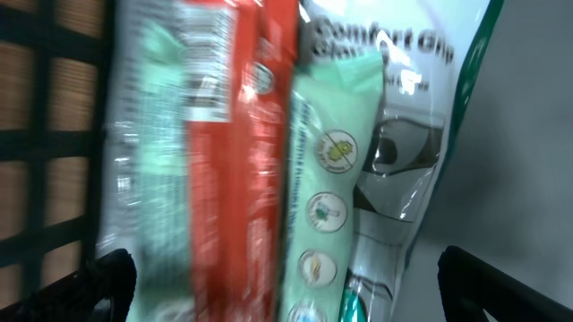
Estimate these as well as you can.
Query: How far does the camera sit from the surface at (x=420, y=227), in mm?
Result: Its depth is about 105 millimeters.
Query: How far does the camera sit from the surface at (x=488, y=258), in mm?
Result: Its depth is about 114 millimeters.
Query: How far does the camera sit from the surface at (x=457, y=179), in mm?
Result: Its depth is about 112 millimeters.
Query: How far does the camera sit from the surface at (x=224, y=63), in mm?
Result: Its depth is about 80 millimeters.
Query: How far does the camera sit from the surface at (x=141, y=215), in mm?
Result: Its depth is about 100 millimeters.
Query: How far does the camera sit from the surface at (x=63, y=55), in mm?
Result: Its depth is about 100 millimeters.
